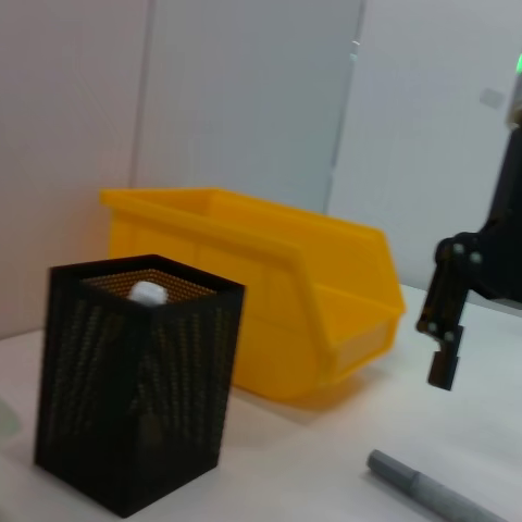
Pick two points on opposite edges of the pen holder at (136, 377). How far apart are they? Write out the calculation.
Physical span ≈ 9.6 cm
Edges: (41, 378), (227, 394)
Span in the image = √((227 - 41)² + (394 - 378)²) = 187 px
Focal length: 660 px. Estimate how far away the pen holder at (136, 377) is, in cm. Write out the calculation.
Distance = focal length · physical span / span in the image = 660 · 9.6 / 187 = 33.9 cm
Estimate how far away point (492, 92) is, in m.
0.857
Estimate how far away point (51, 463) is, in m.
0.352
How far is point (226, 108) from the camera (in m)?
0.690
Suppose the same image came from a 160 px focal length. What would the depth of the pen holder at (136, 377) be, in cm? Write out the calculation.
Distance = focal length · physical span / span in the image = 160 · 9.6 / 187 = 8.2 cm
